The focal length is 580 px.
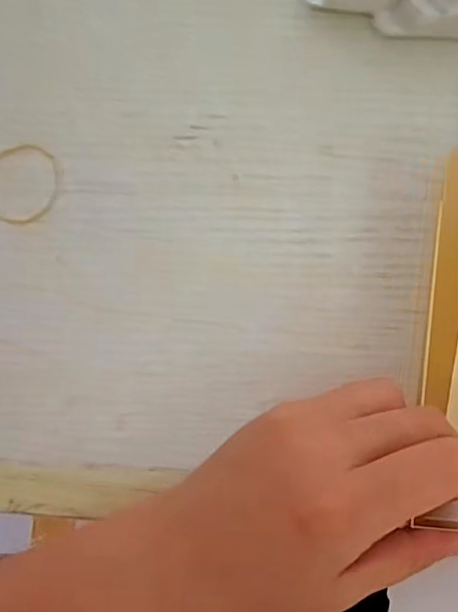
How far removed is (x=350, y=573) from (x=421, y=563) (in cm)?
2.7

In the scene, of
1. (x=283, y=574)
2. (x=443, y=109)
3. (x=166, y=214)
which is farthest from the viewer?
(x=166, y=214)

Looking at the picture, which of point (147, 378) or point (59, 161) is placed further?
point (59, 161)

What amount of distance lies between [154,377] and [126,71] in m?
0.140

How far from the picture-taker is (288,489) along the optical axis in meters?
0.157

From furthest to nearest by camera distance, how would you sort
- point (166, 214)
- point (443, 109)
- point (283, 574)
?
1. point (166, 214)
2. point (443, 109)
3. point (283, 574)

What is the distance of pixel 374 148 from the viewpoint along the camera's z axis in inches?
9.73

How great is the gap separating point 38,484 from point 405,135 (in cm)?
21.0

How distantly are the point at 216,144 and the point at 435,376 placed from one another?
0.450 ft

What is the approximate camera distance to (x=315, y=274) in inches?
9.54

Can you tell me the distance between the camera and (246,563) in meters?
0.159

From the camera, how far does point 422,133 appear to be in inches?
9.52

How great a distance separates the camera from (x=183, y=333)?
0.832ft

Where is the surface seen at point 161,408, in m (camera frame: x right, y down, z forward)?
(-0.027, 0.044, 0.246)

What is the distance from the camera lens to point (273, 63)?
27.3 cm

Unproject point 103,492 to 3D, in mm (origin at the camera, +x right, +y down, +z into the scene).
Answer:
(-51, 78, 243)

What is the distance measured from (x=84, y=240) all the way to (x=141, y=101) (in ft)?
0.217

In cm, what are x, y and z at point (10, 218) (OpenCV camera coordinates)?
(-9.1, -3.3, 28.7)

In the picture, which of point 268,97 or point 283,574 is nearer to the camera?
point 283,574

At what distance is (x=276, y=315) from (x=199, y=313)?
0.033m

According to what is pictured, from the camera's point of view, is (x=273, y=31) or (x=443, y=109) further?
(x=273, y=31)

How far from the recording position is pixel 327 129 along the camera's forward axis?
257 millimetres

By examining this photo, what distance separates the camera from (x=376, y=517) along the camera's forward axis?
14.7 cm
